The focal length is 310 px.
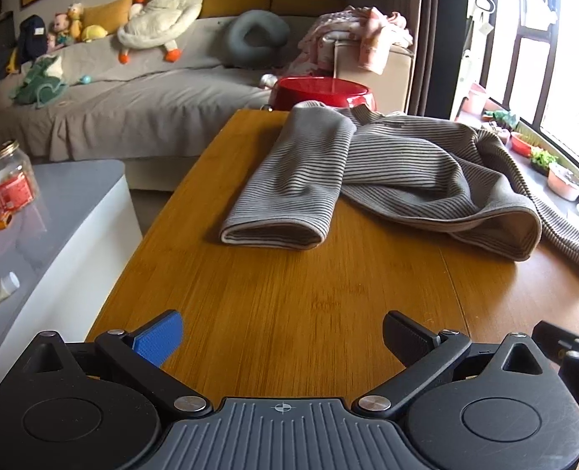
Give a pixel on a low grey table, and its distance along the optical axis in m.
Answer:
[50,220], 0.472 m

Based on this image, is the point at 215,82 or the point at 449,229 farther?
the point at 215,82

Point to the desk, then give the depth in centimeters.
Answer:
(280, 303), 21.8 centimeters

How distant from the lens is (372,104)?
647 millimetres

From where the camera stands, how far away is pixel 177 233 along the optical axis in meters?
0.272

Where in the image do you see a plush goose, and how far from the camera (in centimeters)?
[159,6], 126.6 centimeters

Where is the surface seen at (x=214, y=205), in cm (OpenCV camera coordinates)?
(-7.5, -3.0, 30.9)

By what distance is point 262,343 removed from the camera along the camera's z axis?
19.2cm

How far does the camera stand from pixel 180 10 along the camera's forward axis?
1256mm

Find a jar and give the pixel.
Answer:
(13,179)

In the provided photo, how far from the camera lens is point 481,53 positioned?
117.25 inches

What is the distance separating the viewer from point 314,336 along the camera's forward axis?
19.8 centimetres

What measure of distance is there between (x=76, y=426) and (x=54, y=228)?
569 millimetres

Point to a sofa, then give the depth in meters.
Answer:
(113,103), 0.995 meters

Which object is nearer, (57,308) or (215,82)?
(57,308)

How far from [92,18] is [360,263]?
2181 millimetres

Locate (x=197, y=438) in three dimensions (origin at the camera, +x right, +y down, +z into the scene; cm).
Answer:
(-1.7, 3.9, 4.9)

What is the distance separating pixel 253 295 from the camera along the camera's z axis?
223 millimetres

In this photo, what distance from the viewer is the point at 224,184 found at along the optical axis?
0.341m

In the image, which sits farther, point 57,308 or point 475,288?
point 57,308

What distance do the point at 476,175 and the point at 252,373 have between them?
0.331 m

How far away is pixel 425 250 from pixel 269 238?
14.2cm
